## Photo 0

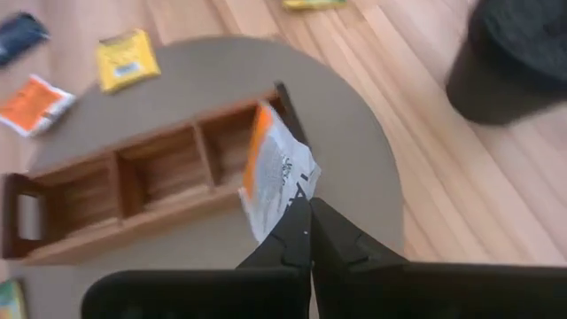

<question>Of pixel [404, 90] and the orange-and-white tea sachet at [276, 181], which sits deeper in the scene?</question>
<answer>pixel [404, 90]</answer>
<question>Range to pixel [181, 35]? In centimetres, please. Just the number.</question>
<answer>34.5</answer>
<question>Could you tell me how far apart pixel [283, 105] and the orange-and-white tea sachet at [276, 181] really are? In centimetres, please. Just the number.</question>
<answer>13.1</answer>
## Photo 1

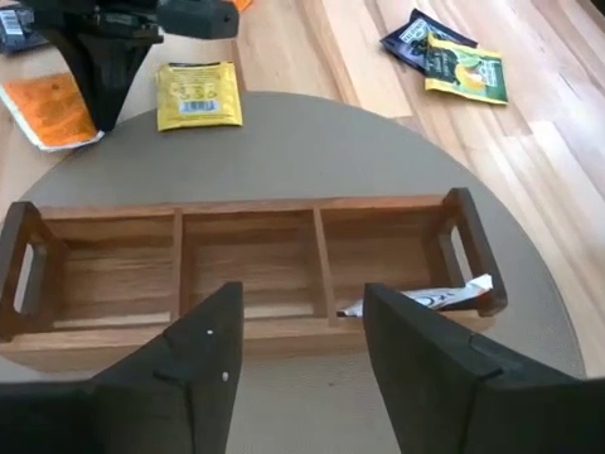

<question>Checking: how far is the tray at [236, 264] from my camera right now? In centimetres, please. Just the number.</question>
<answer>25.4</answer>
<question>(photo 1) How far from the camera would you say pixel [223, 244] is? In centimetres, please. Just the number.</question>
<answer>25.4</answer>
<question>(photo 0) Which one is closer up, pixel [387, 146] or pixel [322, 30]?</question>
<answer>pixel [387, 146]</answer>
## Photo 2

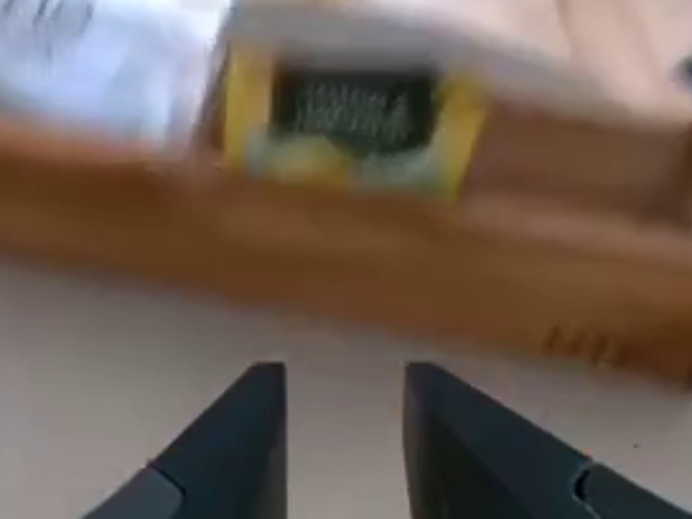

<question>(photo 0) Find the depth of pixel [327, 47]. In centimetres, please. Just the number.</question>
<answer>32.2</answer>
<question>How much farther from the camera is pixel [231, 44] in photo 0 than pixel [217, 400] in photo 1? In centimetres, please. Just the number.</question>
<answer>26.0</answer>
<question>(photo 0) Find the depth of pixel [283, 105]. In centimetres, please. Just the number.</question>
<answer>23.9</answer>
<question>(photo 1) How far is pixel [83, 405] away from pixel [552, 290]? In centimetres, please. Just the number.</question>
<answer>31.1</answer>
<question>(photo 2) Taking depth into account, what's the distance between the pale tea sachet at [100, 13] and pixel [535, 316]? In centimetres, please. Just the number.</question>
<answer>14.7</answer>
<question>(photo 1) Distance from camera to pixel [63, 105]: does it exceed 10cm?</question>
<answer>yes</answer>
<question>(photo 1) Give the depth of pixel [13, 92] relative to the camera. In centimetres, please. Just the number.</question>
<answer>29.8</answer>
